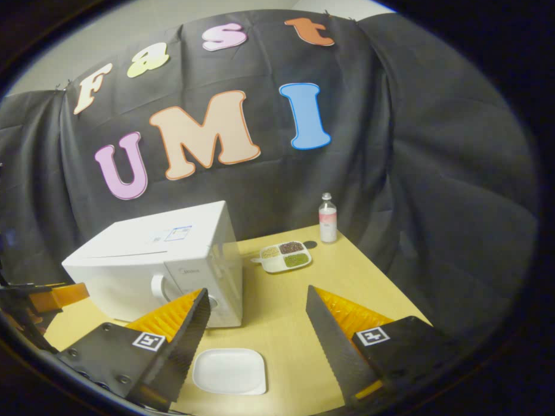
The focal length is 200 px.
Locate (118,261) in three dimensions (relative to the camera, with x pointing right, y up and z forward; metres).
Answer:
(-0.283, -0.111, 0.239)

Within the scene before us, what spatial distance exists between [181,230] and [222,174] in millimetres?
363

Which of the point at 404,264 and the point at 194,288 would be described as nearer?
the point at 194,288

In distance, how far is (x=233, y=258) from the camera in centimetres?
46.2

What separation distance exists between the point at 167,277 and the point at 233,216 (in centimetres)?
46.8

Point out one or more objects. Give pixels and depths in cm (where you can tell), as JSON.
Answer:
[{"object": "empty white plate", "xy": [230, 371]}, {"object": "small bottle", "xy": [328, 218], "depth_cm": 60.8}, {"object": "microwave", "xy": [152, 261], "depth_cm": 25.0}, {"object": "table", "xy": [349, 279], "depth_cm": 45.5}]

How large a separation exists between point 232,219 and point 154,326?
26.11 inches

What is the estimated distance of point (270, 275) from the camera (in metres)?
0.532

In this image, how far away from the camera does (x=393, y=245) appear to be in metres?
0.810

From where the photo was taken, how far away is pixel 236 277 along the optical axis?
1.434ft

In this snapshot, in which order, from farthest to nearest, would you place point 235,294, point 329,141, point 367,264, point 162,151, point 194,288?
point 329,141, point 162,151, point 367,264, point 235,294, point 194,288

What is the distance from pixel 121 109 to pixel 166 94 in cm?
21.4

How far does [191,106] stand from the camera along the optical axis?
1.775 feet

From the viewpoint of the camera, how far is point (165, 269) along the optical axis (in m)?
0.256

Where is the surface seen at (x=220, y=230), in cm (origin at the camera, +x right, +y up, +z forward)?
(-11.9, -5.3, 38.2)

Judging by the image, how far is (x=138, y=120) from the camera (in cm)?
51.1

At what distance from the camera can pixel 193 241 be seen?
29.9 centimetres
